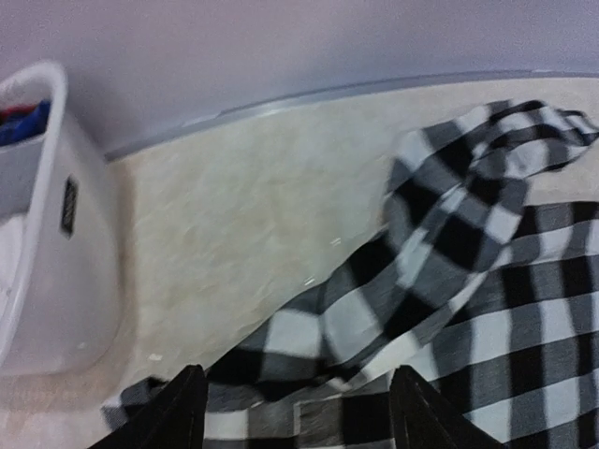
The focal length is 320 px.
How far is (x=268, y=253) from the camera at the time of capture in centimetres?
27.4

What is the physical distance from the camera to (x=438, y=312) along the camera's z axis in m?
0.205

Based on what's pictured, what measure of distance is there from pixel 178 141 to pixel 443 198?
279 mm

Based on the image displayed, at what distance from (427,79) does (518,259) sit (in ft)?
0.792

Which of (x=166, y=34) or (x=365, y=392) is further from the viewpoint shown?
(x=166, y=34)

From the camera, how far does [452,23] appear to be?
285mm

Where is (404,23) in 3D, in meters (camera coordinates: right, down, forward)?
(0.115, -0.208, 0.282)

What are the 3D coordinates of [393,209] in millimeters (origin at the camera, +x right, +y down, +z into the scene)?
(75, -8, 241)

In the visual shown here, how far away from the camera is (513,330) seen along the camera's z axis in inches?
8.84

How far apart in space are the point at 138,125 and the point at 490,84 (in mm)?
448

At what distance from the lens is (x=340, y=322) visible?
0.723 ft

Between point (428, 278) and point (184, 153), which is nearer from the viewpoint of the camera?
point (428, 278)

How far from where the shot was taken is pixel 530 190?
0.912 feet

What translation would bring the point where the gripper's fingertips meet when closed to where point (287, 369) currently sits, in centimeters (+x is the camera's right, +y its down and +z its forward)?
(-0.7, 5.6, 12.0)

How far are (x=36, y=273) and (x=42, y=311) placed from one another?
0.024 m

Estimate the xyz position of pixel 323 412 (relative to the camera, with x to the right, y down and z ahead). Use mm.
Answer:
(20, 149, 215)

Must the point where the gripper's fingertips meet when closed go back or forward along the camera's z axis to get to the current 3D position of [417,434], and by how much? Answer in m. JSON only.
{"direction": "back", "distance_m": 0.021}

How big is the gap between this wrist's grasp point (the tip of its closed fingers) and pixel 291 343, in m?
0.135

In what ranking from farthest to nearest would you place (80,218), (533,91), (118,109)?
(533,91) > (118,109) > (80,218)

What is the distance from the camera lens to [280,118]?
33.3 centimetres

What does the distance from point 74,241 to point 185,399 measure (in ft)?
0.597

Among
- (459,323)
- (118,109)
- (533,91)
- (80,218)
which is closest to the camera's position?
(80,218)

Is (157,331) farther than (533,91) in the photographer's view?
No

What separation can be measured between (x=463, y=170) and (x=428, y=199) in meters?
0.061

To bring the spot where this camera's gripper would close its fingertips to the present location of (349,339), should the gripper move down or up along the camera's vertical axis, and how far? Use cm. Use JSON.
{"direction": "down", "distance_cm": 3.3}

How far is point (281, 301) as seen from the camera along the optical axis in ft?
0.840

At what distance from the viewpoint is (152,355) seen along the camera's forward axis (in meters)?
0.243
